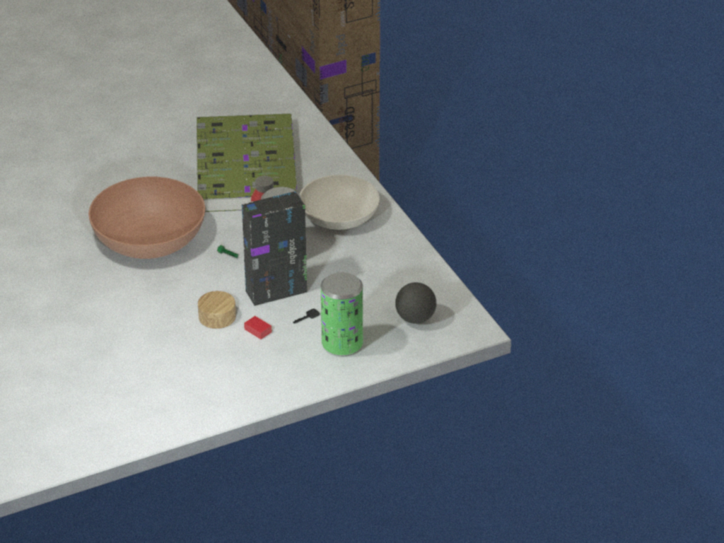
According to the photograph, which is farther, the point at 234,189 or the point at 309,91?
the point at 309,91

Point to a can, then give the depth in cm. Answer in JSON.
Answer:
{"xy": [341, 313], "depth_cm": 331.1}

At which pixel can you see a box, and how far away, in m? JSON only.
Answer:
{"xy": [274, 247], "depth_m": 3.411}

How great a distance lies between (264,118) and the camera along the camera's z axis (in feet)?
12.605

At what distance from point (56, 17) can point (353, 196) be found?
839 millimetres

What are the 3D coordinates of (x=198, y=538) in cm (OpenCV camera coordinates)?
(-33.4, 54.5, 437.2)

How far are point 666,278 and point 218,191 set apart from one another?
1687mm

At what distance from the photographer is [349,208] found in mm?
3668

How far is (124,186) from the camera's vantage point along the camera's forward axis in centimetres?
363.5

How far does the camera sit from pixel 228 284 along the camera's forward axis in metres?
3.512

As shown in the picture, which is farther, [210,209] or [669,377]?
[669,377]

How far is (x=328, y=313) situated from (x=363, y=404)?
139.3 cm

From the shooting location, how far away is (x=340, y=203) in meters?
3.681

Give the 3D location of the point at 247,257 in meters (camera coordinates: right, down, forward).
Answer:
(-0.184, -0.022, 3.435)

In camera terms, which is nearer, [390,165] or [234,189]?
[234,189]

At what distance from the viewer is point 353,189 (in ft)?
12.097

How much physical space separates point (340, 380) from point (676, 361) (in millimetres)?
1657

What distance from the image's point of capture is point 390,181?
210.62 inches

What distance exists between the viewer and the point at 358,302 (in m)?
3.315
